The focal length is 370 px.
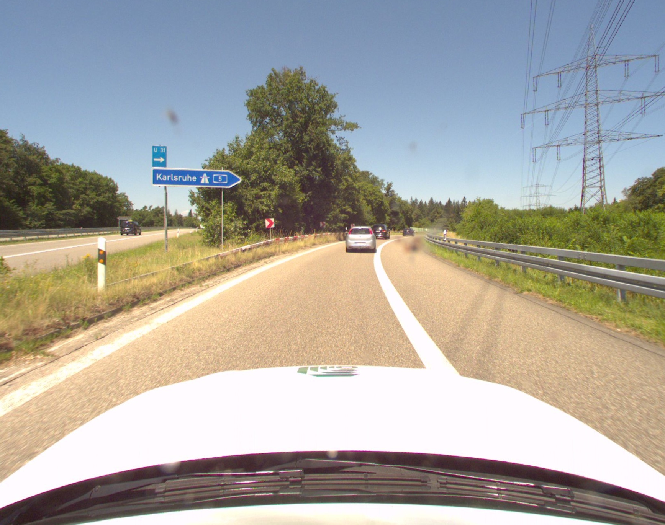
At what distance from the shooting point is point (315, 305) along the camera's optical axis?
6.81 m

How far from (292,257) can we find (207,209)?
7.60 meters

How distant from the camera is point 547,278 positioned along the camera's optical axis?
30.2 feet

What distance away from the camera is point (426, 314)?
6.43 meters

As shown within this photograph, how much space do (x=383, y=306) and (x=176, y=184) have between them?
13.5m

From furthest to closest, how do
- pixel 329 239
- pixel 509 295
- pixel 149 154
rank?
pixel 329 239 > pixel 149 154 > pixel 509 295

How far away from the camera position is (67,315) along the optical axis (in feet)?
17.1

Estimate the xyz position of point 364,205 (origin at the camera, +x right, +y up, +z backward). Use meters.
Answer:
(6.03, 10.82, -70.40)

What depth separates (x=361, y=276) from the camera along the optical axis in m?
10.6

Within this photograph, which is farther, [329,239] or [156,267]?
[329,239]

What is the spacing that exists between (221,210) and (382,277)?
13.5 meters

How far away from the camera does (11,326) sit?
178 inches

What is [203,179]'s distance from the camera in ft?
55.3

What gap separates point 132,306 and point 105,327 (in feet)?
4.45

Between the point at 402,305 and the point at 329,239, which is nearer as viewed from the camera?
the point at 402,305

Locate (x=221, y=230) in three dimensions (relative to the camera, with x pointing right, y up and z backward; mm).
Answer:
(-6181, 1759, -20314)

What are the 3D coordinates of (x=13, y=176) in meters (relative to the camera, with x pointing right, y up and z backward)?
(-62.70, 16.61, -69.86)

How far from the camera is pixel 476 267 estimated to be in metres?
12.3

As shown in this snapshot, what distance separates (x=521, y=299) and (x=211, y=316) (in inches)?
236

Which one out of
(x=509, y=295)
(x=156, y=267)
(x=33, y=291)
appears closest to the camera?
(x=33, y=291)

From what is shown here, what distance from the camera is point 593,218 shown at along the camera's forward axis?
31172 mm

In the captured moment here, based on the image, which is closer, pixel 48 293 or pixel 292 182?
pixel 48 293

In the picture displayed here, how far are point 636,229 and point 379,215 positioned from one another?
176ft
